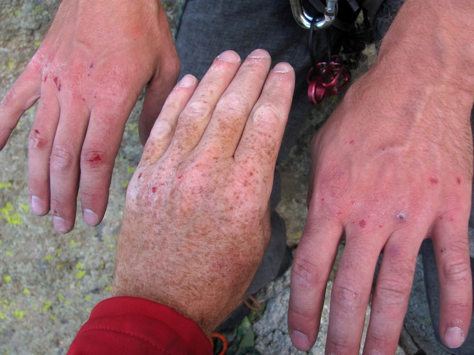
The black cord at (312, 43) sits 42.0 cm from the camera.
